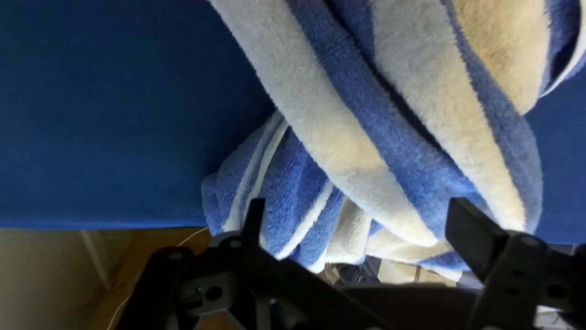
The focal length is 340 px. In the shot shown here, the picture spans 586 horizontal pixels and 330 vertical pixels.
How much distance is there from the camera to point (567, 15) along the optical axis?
17.8cm

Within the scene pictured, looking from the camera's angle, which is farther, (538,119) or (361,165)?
(538,119)

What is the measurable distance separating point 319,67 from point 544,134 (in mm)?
219

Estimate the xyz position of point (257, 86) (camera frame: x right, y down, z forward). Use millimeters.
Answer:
(-28, -61, 254)

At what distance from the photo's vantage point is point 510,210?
191 millimetres

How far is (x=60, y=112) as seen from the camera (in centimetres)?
26.3

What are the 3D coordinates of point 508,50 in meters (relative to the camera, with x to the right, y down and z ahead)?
(0.111, -0.060, 0.174)

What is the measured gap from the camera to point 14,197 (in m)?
0.309

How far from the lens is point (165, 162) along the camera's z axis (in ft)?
0.941

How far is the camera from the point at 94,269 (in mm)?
1558

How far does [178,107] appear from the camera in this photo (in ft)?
0.857

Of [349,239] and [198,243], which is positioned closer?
[349,239]

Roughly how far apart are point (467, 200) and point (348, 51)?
0.090 meters

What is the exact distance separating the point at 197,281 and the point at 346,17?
0.137 meters

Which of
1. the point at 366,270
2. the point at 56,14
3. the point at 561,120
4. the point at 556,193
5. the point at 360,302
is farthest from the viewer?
the point at 366,270

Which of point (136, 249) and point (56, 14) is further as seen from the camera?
point (136, 249)

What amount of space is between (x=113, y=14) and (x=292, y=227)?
193mm

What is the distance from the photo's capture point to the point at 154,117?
265 millimetres

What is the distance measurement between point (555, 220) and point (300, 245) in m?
0.256

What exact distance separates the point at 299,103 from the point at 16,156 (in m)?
0.265

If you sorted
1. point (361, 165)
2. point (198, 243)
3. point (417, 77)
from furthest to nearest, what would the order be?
point (198, 243)
point (361, 165)
point (417, 77)

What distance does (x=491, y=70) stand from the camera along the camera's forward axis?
0.576ft

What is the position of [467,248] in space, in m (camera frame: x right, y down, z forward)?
(0.072, 0.034, 0.142)
